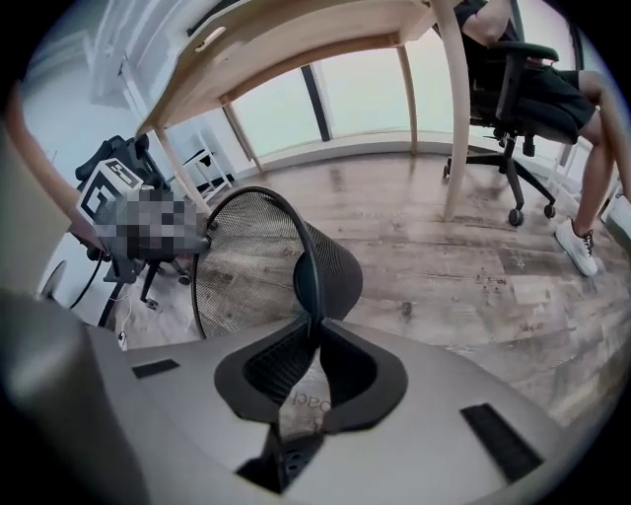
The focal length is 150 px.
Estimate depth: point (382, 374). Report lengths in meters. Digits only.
0.046
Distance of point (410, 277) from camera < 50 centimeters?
Yes.
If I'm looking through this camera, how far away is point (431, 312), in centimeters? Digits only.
29.3
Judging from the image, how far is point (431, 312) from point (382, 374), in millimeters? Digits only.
368
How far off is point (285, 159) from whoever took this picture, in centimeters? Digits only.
112.6
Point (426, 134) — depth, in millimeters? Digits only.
803
